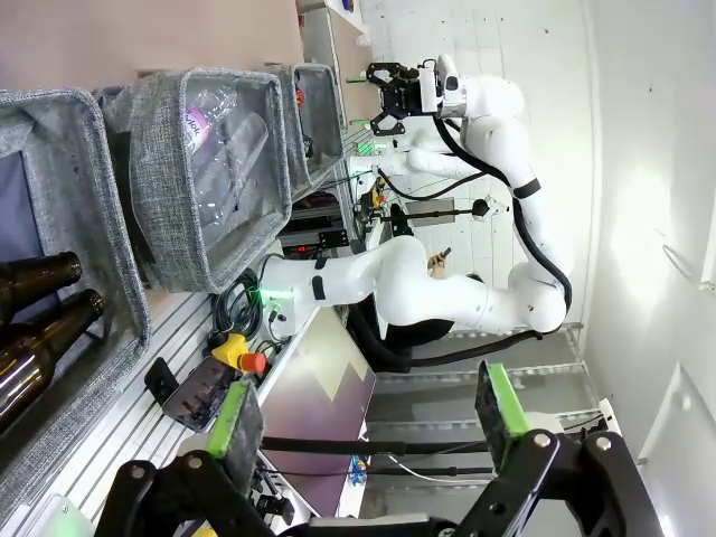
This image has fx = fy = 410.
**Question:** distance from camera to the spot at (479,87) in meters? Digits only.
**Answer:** 0.68

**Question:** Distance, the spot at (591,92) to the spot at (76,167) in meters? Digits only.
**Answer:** 3.65

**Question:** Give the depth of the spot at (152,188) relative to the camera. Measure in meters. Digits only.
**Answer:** 0.32

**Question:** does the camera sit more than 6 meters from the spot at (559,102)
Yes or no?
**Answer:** no

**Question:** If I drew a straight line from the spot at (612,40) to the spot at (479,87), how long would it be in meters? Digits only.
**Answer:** 2.63

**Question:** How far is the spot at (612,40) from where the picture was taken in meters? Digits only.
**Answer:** 2.20

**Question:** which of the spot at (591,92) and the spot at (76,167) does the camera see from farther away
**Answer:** spot at (591,92)

